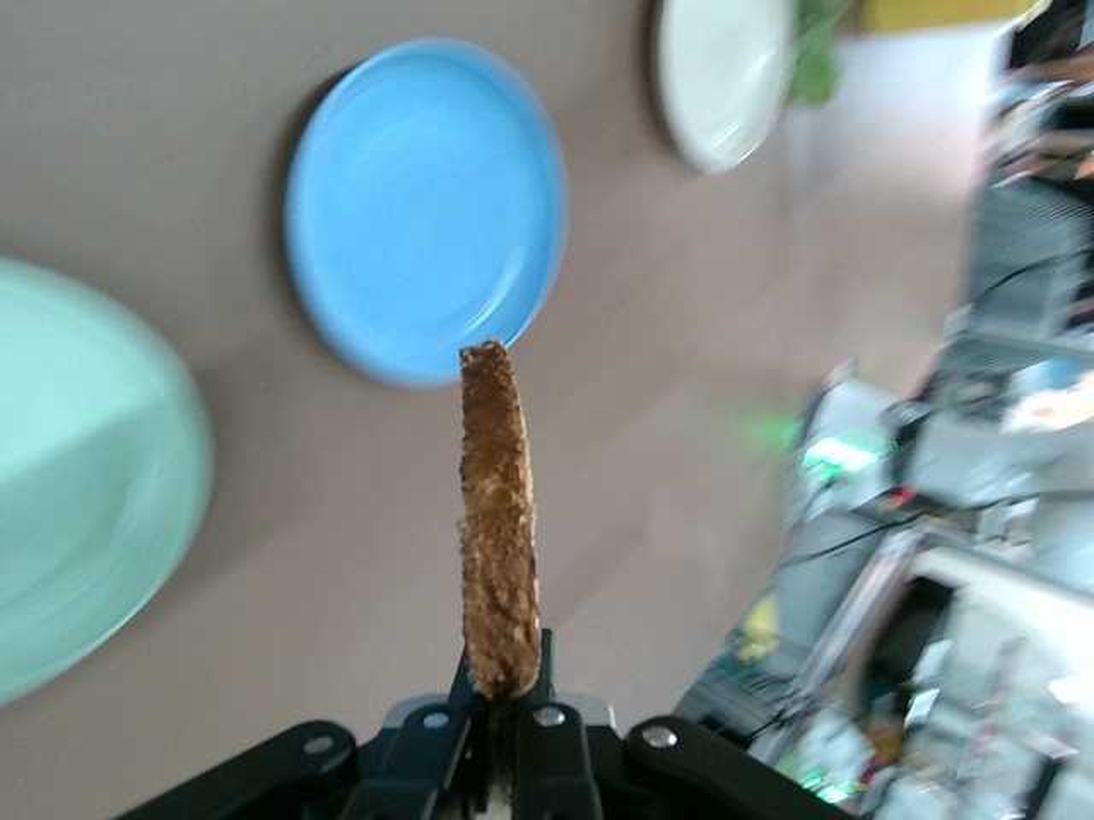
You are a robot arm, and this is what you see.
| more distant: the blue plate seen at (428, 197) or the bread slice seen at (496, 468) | the blue plate |
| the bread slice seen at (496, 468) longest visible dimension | 8.0cm |
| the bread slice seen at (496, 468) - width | 1.4cm |
